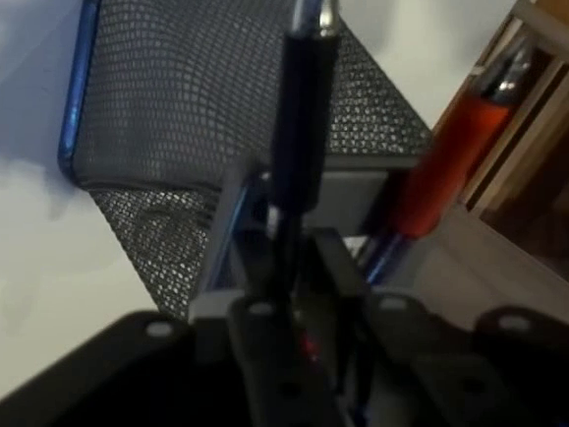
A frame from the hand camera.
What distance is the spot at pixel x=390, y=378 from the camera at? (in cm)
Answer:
approximately 11.7 cm
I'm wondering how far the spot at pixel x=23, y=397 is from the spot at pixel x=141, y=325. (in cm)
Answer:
approximately 2.5 cm
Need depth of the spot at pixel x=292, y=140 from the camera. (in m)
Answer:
approximately 0.149 m
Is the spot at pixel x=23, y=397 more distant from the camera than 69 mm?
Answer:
yes
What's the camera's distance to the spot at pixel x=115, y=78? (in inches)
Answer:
approximately 9.4 in
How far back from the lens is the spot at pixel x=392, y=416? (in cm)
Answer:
approximately 11.6 cm
